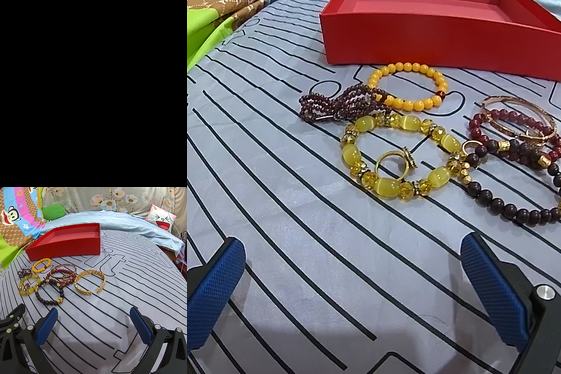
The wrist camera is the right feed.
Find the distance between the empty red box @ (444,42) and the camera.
7.8 inches
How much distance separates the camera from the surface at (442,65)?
8.5 inches
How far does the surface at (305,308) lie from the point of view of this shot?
4.5 inches
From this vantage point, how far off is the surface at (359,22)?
7.4 inches
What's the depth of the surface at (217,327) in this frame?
4.1 inches
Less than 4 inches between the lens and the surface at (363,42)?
no
